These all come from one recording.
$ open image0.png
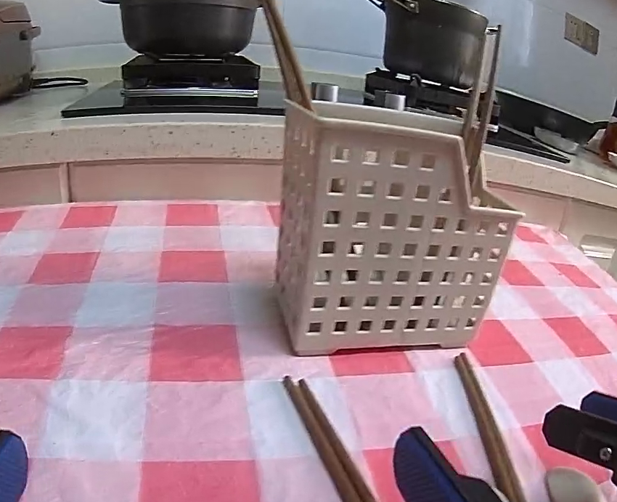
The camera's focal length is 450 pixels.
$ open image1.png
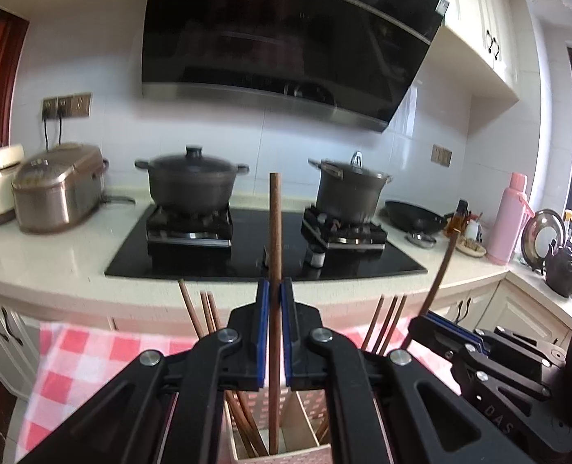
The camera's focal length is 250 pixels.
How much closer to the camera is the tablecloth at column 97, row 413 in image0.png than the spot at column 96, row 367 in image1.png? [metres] 0.08 m
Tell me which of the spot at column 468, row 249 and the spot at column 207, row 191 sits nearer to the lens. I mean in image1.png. the spot at column 207, row 191
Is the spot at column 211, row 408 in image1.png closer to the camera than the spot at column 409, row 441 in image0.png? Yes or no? yes
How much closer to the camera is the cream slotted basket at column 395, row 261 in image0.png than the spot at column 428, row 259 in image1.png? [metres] 0.47 m
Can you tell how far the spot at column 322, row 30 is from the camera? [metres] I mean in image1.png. about 0.56 m
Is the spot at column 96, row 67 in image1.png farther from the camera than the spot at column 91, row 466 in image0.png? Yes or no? yes
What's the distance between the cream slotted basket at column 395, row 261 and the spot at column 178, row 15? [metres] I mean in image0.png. about 0.54 m
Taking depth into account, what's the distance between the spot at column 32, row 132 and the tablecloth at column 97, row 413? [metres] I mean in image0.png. about 0.35 m
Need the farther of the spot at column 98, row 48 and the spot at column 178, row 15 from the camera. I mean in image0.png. the spot at column 98, row 48
